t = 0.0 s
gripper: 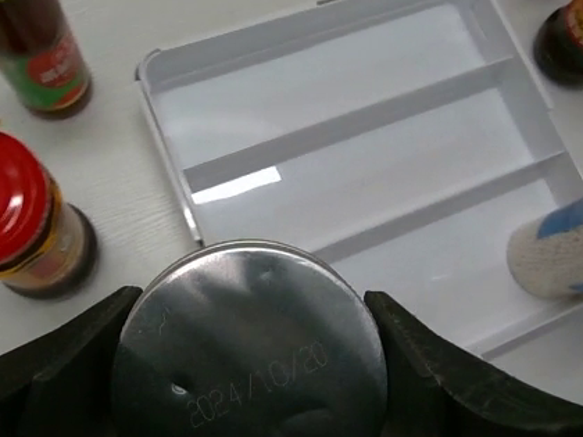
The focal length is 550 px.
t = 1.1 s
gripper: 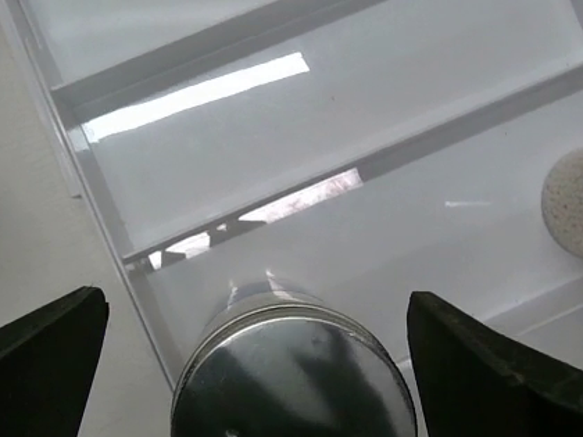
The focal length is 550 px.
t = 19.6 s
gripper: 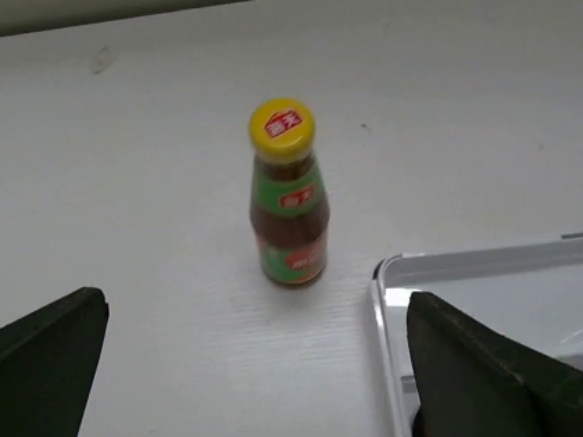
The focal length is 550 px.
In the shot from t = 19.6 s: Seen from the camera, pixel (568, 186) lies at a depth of 46.0 centimeters.
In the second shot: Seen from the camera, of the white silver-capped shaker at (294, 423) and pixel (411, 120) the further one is pixel (411, 120).
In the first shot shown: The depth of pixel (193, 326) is 10.6 centimeters.
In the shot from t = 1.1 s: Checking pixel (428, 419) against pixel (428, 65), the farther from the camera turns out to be pixel (428, 65).
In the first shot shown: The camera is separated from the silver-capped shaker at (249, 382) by 10.5 centimeters.
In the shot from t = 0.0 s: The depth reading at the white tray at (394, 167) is 40.9 centimeters.
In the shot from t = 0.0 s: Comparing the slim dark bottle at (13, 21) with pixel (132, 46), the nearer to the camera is the slim dark bottle at (13, 21).
